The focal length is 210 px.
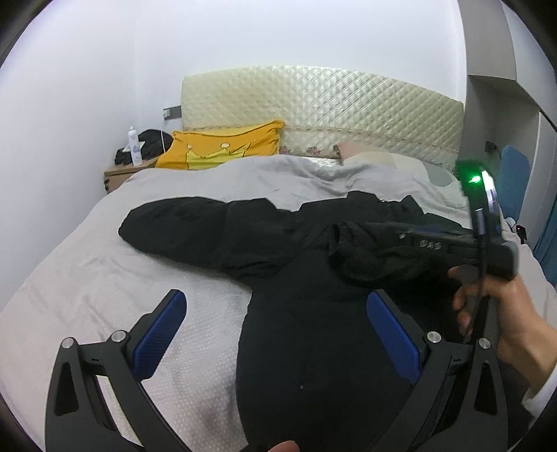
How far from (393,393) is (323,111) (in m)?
1.133

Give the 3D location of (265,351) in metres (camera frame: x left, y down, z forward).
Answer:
(0.011, 0.127, 0.198)

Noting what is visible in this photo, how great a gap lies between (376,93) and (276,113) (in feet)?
1.796

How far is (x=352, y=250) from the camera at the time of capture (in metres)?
0.305

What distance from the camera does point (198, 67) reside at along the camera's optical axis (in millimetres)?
942

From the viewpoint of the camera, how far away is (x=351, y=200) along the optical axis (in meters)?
0.489

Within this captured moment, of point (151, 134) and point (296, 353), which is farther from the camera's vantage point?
point (151, 134)

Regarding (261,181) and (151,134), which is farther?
(151,134)

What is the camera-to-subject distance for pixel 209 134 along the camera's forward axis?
3.292ft

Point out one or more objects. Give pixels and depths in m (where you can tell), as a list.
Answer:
- white bottle (135, 146): 0.887 m
- black jacket (305, 313): 0.252 m
- grey bedcover (86, 278)
- quilted cream headboard (330, 107): 0.947 m
- green light (473, 178)
- wooden nightstand (118, 173): 0.946 m

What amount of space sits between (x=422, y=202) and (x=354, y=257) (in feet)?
1.602

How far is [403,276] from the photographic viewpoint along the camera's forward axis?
0.265 meters

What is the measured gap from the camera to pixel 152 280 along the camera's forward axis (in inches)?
13.65

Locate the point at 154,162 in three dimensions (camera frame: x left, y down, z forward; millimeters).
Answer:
(645, -356, 963)

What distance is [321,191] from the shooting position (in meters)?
0.604

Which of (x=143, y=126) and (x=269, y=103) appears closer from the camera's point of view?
(x=269, y=103)

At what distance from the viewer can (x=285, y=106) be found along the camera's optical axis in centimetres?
97.1

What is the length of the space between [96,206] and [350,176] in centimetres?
93.0
